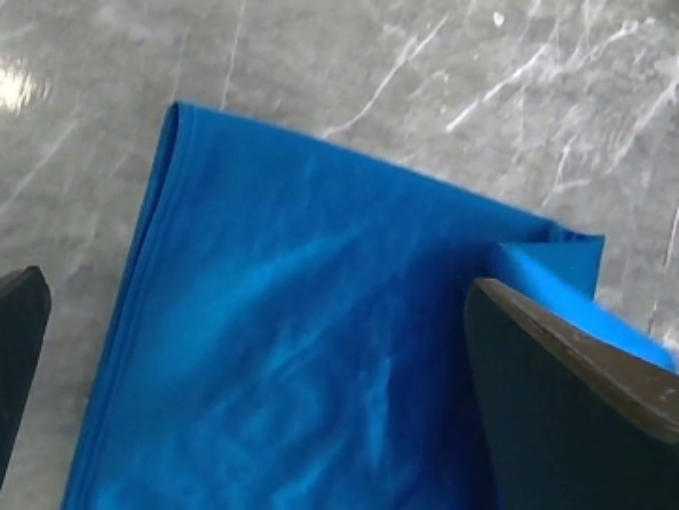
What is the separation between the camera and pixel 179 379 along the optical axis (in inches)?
12.56

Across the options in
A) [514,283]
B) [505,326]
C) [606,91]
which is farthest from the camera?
[606,91]

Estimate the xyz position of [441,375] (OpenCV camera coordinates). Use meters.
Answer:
(0.052, 0.062, 0.395)

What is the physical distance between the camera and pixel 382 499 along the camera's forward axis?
38.5cm

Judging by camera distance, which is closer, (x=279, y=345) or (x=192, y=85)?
(x=192, y=85)

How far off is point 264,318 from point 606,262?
0.227 m

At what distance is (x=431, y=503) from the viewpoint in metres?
0.403

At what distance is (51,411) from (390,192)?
183 mm

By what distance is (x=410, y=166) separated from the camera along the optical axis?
14.56 inches

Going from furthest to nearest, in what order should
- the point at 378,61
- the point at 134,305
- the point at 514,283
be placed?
the point at 514,283, the point at 378,61, the point at 134,305

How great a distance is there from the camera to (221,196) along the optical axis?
316 mm

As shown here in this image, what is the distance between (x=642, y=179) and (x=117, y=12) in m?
0.328

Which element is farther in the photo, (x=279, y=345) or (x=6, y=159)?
(x=279, y=345)

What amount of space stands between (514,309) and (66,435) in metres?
0.234

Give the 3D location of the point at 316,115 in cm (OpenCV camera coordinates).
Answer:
(-1.1, -6.5, 33.9)

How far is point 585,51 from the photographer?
1.382 feet

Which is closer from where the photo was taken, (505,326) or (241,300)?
(505,326)

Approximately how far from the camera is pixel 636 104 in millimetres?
448

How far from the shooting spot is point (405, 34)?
0.357 metres

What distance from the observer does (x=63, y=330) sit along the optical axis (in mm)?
293

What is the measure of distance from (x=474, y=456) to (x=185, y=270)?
201 mm

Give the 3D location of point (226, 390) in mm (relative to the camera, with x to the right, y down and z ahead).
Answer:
(-51, 60, 331)

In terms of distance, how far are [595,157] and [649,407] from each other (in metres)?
0.375
